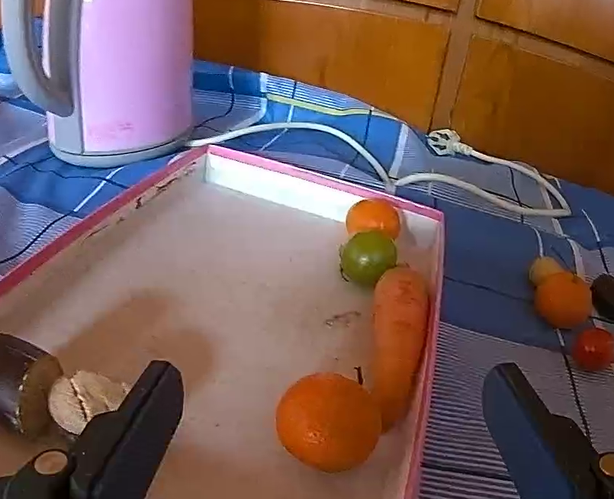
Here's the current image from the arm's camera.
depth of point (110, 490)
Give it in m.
0.069

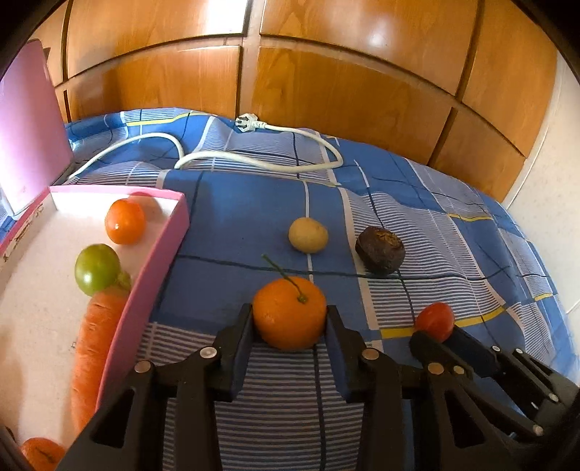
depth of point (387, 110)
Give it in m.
0.300

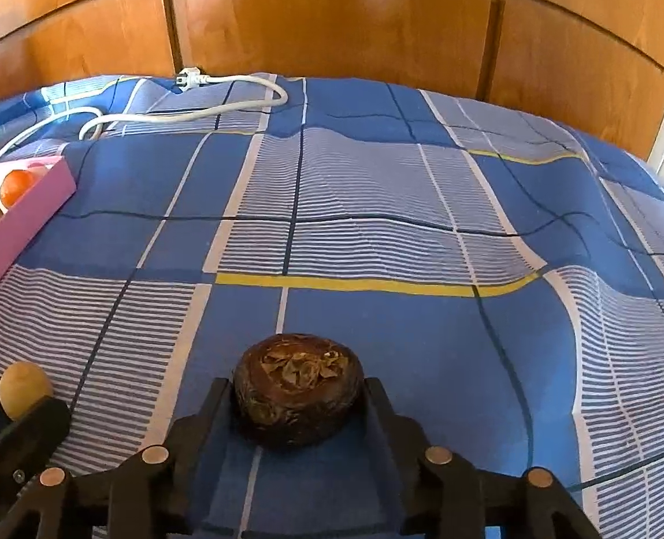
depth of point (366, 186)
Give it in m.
0.222

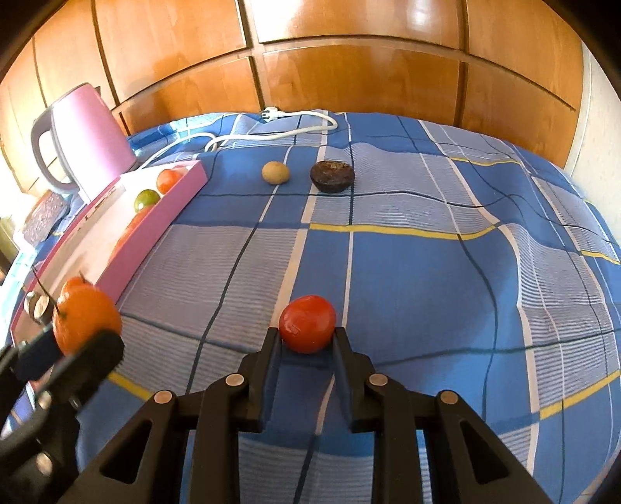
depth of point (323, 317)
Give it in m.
0.113

